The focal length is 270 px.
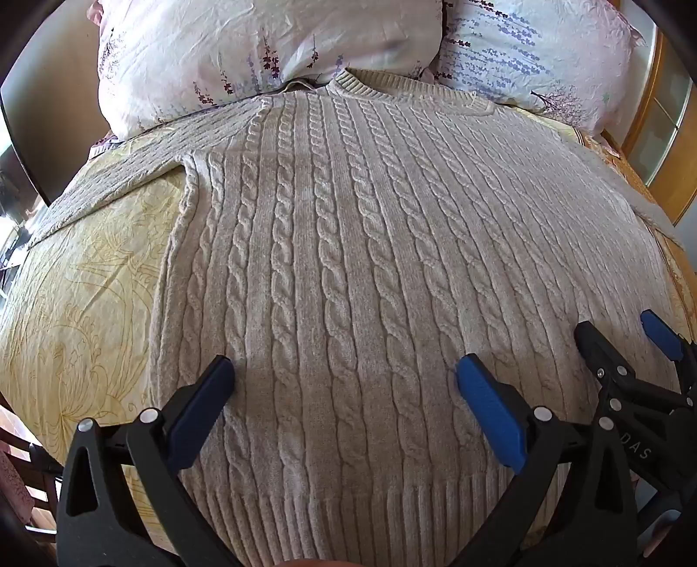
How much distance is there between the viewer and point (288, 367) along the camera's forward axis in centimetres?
11.0

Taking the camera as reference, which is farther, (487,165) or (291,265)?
(487,165)

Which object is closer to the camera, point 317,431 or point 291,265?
point 317,431

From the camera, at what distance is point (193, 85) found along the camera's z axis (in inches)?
9.05

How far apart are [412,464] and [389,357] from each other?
0.159 feet

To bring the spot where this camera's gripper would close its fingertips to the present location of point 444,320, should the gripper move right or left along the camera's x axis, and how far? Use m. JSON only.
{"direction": "right", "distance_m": 0.047}

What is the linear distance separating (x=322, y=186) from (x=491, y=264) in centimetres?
11.9

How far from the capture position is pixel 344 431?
96 millimetres

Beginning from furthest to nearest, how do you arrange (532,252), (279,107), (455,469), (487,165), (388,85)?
(388,85) > (279,107) > (487,165) > (532,252) > (455,469)

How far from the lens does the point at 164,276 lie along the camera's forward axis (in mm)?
129

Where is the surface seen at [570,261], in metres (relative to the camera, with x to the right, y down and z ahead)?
(0.158, -0.016, 0.141)

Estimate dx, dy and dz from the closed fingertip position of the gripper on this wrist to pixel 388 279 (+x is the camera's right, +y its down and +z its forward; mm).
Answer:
(21, -37, 2)

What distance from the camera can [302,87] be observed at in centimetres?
30.5

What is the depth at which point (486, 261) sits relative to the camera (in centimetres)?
13.8

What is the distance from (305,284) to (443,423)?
91 millimetres

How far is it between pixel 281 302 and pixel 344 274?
0.03m

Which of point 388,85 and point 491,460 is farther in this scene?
point 388,85

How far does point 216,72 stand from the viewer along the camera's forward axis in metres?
0.23

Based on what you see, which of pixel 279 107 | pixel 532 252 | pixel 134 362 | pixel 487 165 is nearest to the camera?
pixel 134 362

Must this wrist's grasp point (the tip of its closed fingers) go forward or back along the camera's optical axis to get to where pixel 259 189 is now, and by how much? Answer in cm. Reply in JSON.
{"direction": "forward", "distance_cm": 4.0}

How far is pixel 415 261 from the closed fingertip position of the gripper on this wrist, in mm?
60

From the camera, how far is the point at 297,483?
8.4cm

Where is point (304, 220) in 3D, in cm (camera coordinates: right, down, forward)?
(-2.5, -3.8, 15.3)

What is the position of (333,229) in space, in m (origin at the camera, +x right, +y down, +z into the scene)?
(-0.008, -0.031, 0.149)

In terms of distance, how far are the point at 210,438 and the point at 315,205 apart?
0.463ft

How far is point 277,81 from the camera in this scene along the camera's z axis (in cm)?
27.0

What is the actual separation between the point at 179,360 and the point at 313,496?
0.09 m
